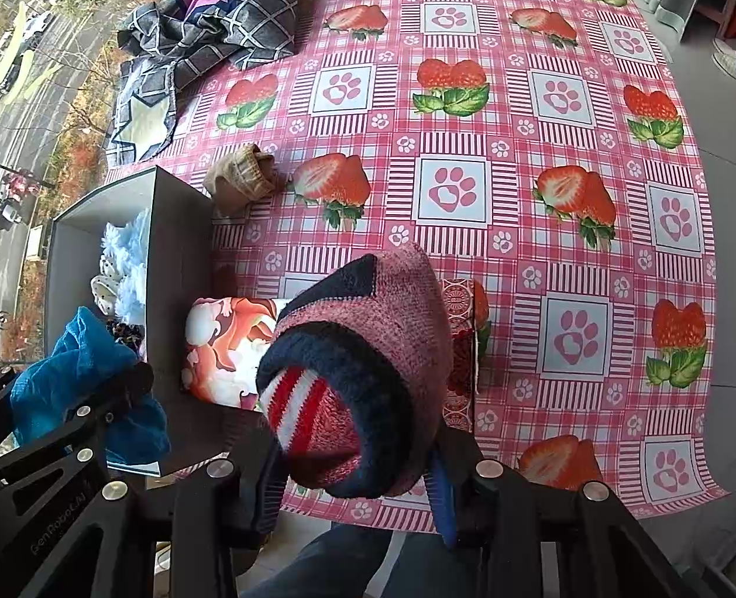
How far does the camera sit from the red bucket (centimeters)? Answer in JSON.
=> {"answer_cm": null}
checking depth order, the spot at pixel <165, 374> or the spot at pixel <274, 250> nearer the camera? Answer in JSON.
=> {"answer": "spot at pixel <165, 374>"}
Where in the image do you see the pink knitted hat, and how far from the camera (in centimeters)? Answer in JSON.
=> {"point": [371, 370], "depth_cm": 7.7}
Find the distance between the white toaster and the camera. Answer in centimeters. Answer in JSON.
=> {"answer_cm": null}
